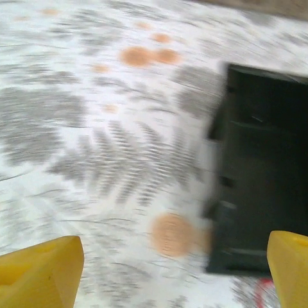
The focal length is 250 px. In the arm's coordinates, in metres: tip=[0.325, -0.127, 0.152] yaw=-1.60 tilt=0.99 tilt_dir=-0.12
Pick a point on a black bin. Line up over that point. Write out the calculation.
Black bin: at (289, 160)
Going straight down, the gripper lands at: (152, 277)
Gap right in the picture ≈ 0.151 m
Gap up in the picture ≈ 0.117 m
Picture right, in the arm's axes = (cos(yaw), sin(yaw)) = (cos(-1.60), sin(-1.60)) = (-0.029, -1.000)
Picture up, in the arm's axes = (-sin(yaw), cos(yaw)) = (1.000, -0.029)
Move = gap right * picture right + gap up * picture up = 0.151 * (-0.029, -1.000) + 0.117 * (1.000, -0.029) = (0.113, -0.154) m
Goal = tip + move = (0.325, -0.127) + (0.113, -0.154) = (0.438, -0.281) m
Distance to move = sqrt(0.113^2 + (-0.154)^2) = 0.191 m
Already lined up (within 0.02 m)? 0.191 >= 0.02, so no
